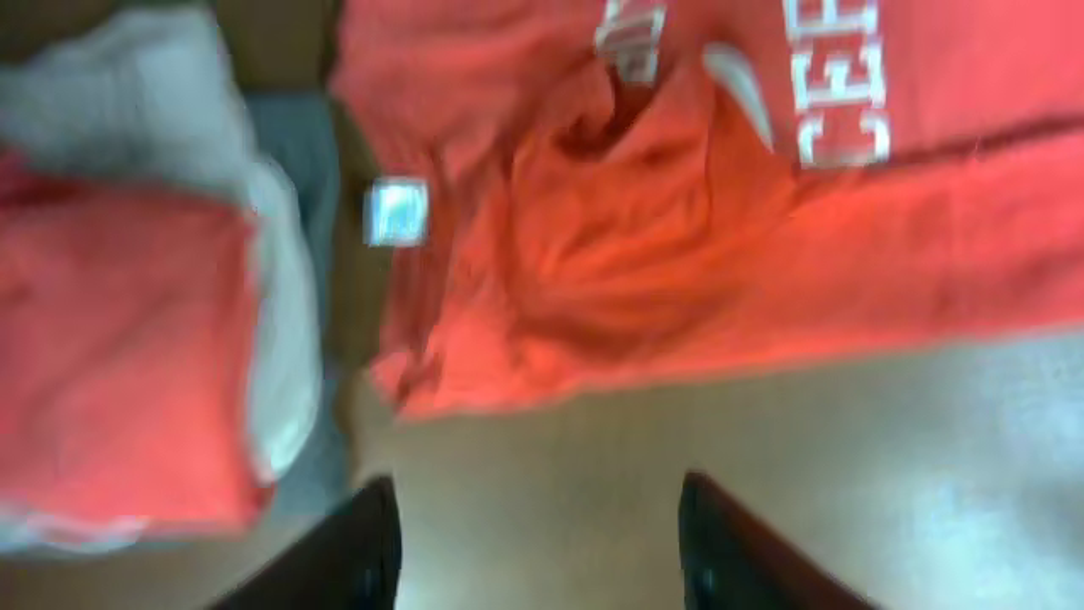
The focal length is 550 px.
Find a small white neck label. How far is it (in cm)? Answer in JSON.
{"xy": [395, 214], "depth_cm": 35.4}
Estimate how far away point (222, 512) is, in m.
0.284
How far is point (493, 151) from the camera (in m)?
0.337
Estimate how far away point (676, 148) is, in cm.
31.5
